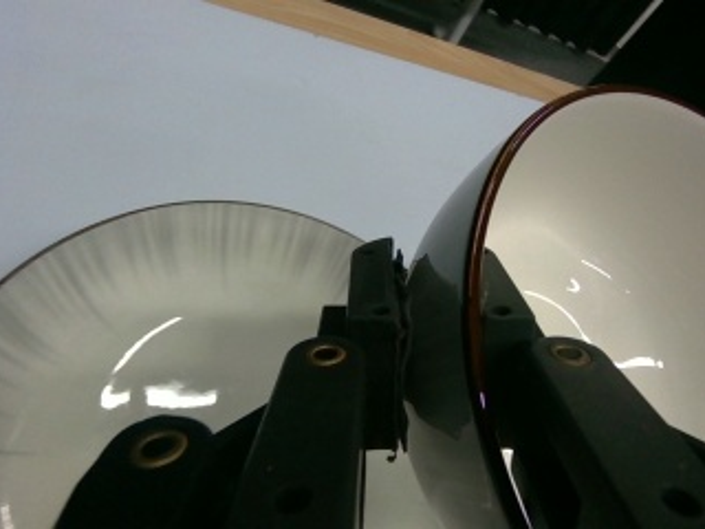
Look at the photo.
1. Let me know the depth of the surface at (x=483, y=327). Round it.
8 centimetres.
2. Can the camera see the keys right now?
No.
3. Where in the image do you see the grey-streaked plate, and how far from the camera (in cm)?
(x=131, y=320), 18 centimetres
